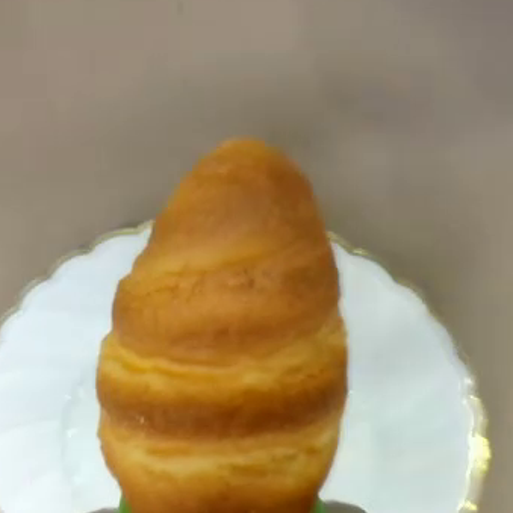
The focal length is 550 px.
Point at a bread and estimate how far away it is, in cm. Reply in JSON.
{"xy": [224, 360], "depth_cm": 9.6}
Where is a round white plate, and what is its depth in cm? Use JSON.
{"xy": [412, 456], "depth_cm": 21.3}
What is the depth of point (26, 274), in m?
0.214
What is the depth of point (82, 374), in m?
0.211
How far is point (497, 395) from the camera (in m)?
0.207
